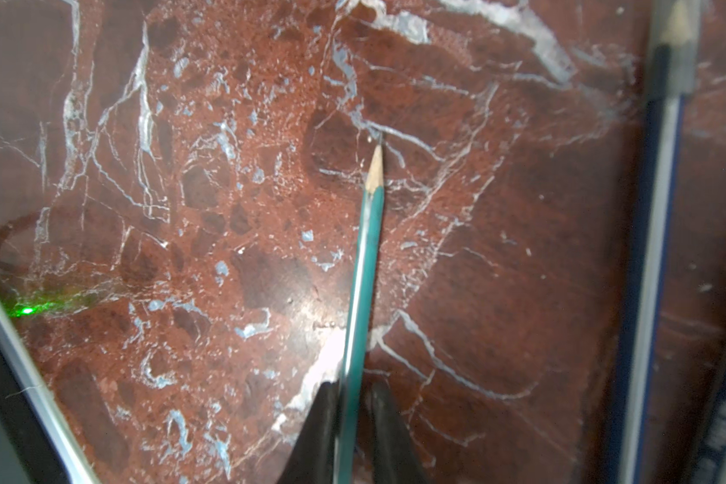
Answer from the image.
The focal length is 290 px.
<question>how far away is the teal pencil from the camera in this shot
Report lengths in metres. Just the number.</question>
<answer>0.098</answer>
<question>To center the teal pencil on the gripper's axis, what sideways and vertical motion is required? Report lengths in metres. Just the number. Count left and up as positive.</question>
<answer>(-0.006, +0.055)</answer>
